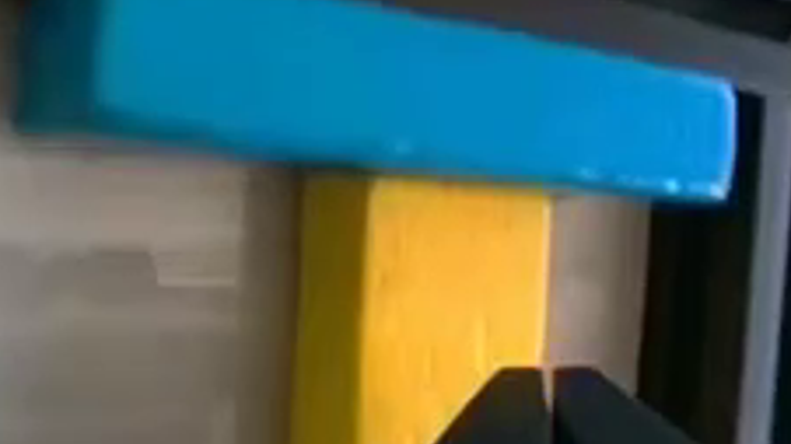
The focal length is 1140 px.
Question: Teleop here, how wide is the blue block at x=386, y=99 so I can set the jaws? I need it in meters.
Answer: Best guess: 0.017 m.

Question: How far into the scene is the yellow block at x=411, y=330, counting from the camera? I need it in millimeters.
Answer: Around 129 mm.

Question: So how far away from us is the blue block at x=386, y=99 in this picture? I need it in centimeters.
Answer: It's about 11.8 cm away.

